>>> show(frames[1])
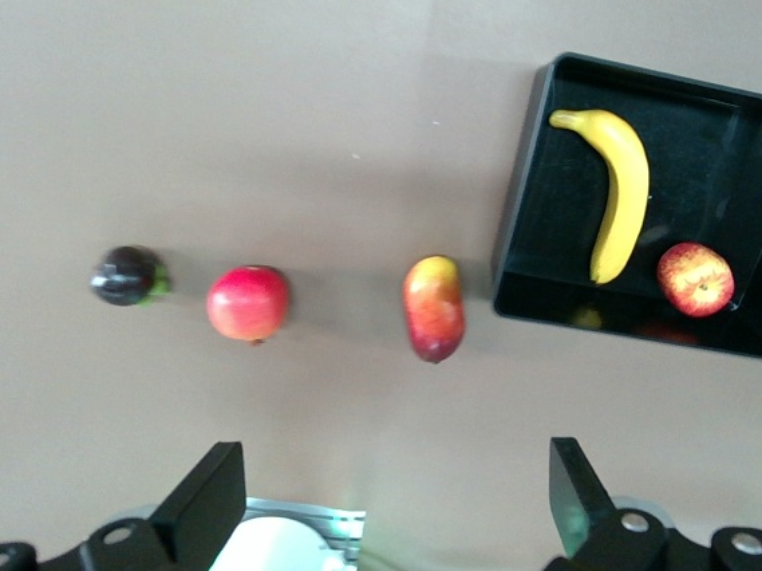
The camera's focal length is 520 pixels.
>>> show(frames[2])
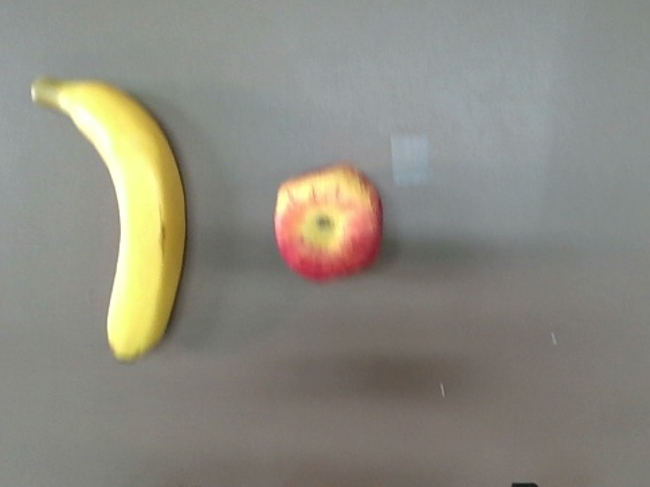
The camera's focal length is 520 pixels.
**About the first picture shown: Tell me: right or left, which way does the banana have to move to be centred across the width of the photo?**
left

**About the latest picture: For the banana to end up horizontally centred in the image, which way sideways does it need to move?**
right

